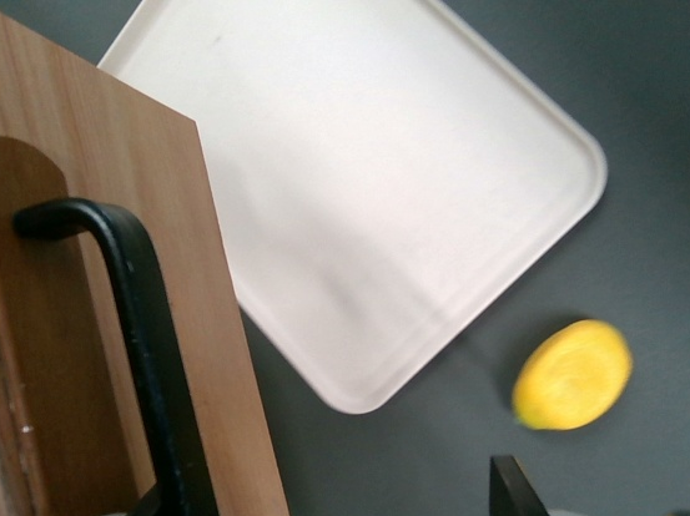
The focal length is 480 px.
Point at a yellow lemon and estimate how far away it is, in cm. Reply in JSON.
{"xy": [574, 374], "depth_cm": 29.5}
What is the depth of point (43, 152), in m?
0.14
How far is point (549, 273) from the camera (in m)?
0.33
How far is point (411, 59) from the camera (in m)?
0.34
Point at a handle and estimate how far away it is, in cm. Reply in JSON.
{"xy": [156, 349], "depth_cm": 11.5}
